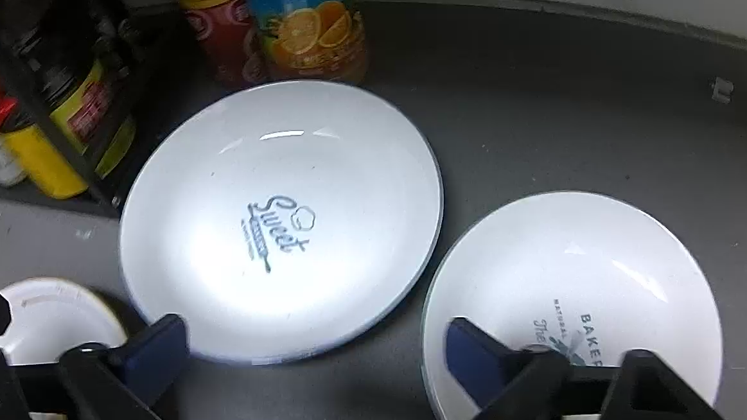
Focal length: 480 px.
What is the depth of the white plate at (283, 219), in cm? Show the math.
Real size ≈ 19.6 cm
Edges: (122, 266), (440, 177)
Size in pixels = sqrt((440 - 122)^2 + (266 - 177)^2) = 330 px
Distance from the camera = focal length * real size / size in pixels = 480 * 19.6 / 330 = 28.5 cm
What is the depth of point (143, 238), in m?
0.288
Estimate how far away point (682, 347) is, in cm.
19.5
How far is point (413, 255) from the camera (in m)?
0.247
